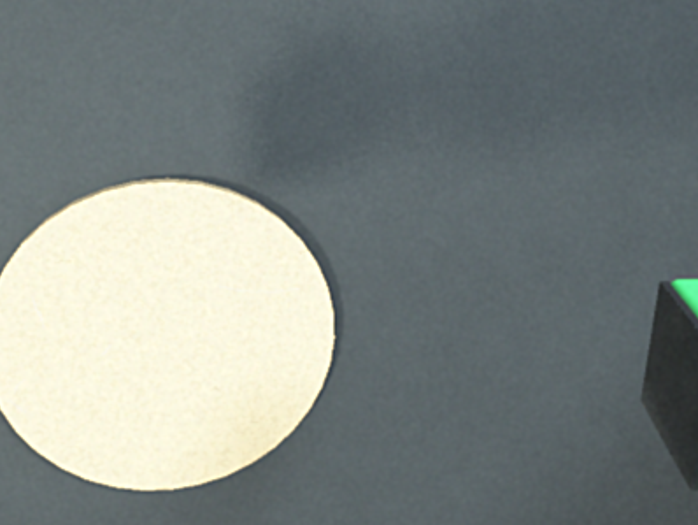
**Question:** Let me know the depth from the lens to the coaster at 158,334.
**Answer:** 20.4cm

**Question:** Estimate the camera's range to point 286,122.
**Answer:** 19.8cm

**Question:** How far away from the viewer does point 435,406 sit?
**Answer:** 23.9cm

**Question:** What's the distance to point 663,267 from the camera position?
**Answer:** 24.3cm

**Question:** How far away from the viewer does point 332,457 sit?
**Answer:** 23.6cm

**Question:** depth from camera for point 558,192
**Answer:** 22.4cm

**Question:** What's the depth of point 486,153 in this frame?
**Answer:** 21.5cm

